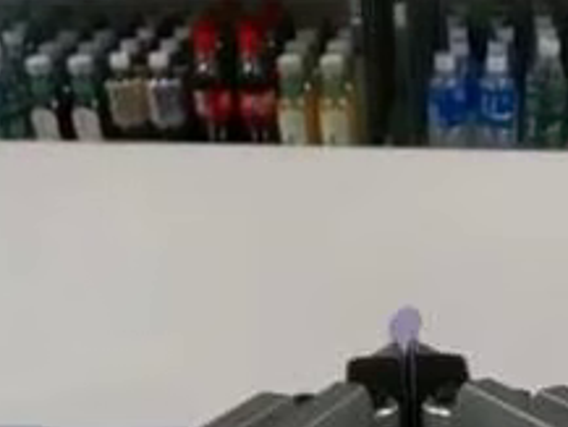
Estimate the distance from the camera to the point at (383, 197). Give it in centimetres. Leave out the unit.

51.9

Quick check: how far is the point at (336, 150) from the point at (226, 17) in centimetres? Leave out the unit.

103.1

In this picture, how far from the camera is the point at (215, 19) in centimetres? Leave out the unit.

155.1

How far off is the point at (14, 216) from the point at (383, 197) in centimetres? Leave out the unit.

22.1

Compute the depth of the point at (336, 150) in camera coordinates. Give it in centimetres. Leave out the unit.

57.8

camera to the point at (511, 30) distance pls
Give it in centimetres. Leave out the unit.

144.2

